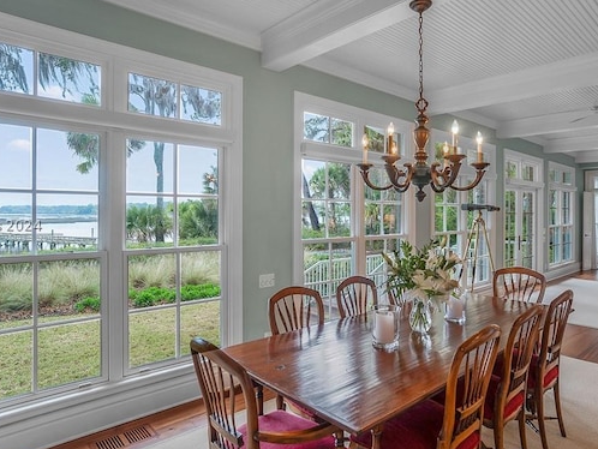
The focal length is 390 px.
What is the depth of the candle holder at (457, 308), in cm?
268.9
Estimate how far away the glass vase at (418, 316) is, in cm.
231.2
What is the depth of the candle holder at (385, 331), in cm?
213.7
